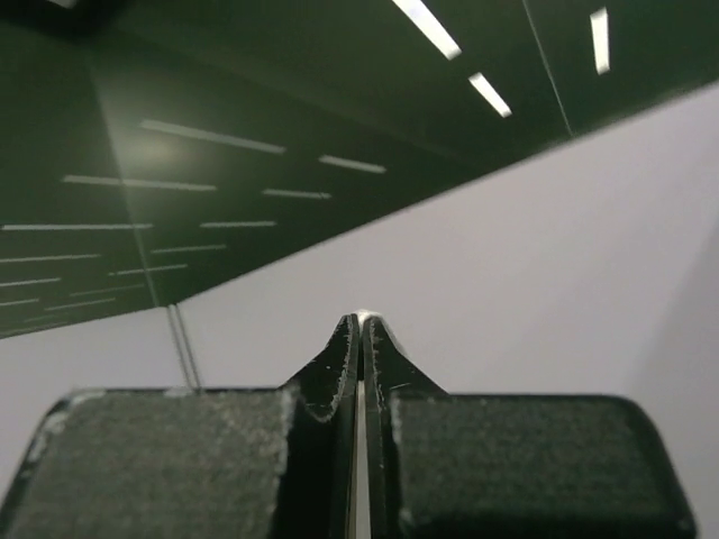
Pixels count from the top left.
(1) Which of these two is further from the camera: point (x=458, y=230), point (x=333, y=256)? Use a full sentence.
Solution: For point (x=458, y=230) versus point (x=333, y=256), the deeper object is point (x=333, y=256).
(2) Estimate the distance that separates point (x=684, y=441) and point (x=246, y=335). Use a full sentence.
Solution: The real-world distance between point (x=684, y=441) and point (x=246, y=335) is approximately 80.9 centimetres.
(3) Estimate, in the real 3D scene, the distance from point (x=602, y=298) to point (x=581, y=292). Use a full sentence.
Solution: The 3D distance between point (x=602, y=298) and point (x=581, y=292) comes to 2.9 centimetres.
(4) I'd like the distance from the camera to point (x=581, y=292). Use a full sentence.
Solution: From the viewpoint of this photo, point (x=581, y=292) is 64.0 centimetres away.
(5) Point (x=684, y=441) — depth? Use a full sentence.
Solution: The camera sees point (x=684, y=441) at a depth of 56.7 centimetres.
